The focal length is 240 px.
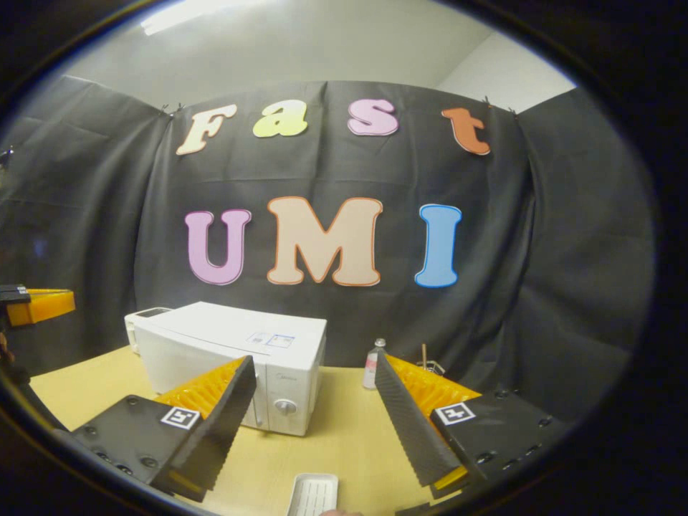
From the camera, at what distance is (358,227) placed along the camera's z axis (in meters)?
0.675

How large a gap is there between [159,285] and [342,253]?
0.731 metres

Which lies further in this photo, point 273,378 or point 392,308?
point 392,308

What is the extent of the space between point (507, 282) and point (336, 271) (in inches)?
25.39

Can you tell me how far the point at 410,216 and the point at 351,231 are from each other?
0.632 feet

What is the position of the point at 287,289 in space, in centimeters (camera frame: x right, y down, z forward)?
(-17.4, 11.0, 68.7)

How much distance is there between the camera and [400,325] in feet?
2.290

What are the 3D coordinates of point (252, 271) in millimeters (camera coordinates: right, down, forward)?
(-290, 48, 683)

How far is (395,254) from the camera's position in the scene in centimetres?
68.4

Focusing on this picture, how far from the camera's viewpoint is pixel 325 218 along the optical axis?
0.674 meters

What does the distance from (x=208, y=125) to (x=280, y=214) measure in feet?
1.889

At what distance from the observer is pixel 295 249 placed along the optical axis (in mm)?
679

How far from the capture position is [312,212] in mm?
672

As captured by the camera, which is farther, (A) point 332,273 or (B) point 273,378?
(A) point 332,273

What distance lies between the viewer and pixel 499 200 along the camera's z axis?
67.0cm

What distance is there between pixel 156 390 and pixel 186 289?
450 millimetres

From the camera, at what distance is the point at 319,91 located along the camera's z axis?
651 millimetres

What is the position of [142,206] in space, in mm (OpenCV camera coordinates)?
(-811, -256, 640)

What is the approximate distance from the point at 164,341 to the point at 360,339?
0.569 meters

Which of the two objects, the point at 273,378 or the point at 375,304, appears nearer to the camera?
the point at 273,378

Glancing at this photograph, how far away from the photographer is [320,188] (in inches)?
26.33
